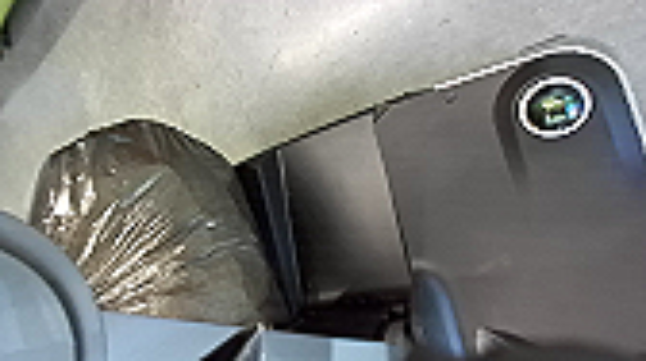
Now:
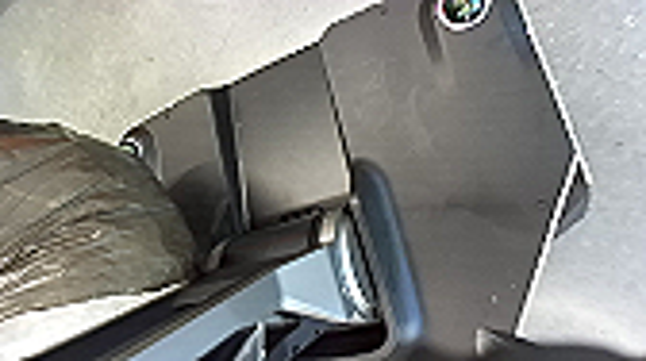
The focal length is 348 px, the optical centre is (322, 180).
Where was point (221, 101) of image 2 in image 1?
[270, 165]
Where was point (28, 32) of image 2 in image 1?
[85, 55]
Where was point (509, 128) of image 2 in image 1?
[608, 265]
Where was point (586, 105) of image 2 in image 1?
out of view
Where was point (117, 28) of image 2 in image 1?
[164, 52]
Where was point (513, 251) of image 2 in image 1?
out of view
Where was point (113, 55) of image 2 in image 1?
[163, 80]
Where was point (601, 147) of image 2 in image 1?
out of view
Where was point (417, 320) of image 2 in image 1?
out of view
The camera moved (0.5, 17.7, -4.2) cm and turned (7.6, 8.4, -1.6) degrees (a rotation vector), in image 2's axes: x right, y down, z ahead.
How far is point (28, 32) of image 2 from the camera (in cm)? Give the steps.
In image 1: (85, 55)
Lens distortion: small
Without the rotation = (85, 55) rotated by (-7.6, -8.4, 1.6) degrees = (17, 86)
Shift in y = 86 - 32 = 54 px
Pixels from centre = 86 - 180 = -94 px
Depth = (focal length * move down - pixels from centre * move ahead) / shift = (348 * 17.7 - (-94) * (-4.2)) / 54 = (6159.6 - 394.8) / 54 = 5764.8 / 54 = 106.8 cm
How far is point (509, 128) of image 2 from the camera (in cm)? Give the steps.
In image 1: (608, 265)
Lens distortion: small
Without the rotation = (608, 265) rotated by (-7.6, -8.4, 1.6) degrees = (538, 311)
Shift in y = 311 - 128 = 183 px
Pixels from centre = 311 - 180 = 131 px
Depth = (focal length * move down - pixels from centre * move ahead) / shift = (348 * 17.7 - 131 * (-4.2)) / 183 = (6159.6 - (-550.2)) / 183 = 6709.8 / 183 = 36.7 cm
